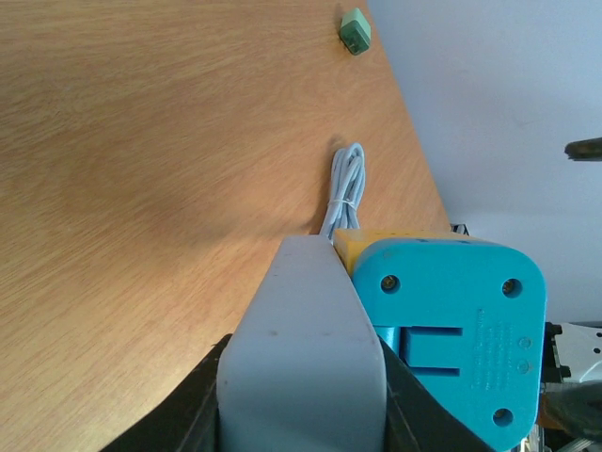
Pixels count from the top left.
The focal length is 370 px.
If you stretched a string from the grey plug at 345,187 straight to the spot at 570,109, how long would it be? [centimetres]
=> 44.3 centimeters.
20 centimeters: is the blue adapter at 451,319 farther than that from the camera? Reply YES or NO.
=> NO.
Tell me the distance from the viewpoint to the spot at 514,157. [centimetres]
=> 64.9 centimeters.
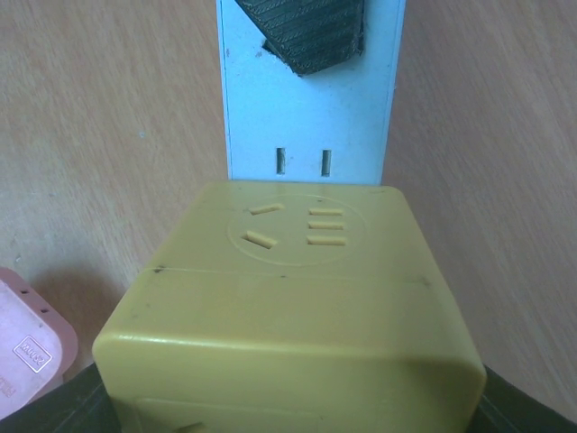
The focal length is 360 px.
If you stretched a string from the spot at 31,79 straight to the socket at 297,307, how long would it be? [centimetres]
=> 23.7 centimeters.
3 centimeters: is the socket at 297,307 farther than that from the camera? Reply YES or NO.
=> YES.
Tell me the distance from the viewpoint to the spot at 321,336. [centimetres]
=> 5.8 centimeters.
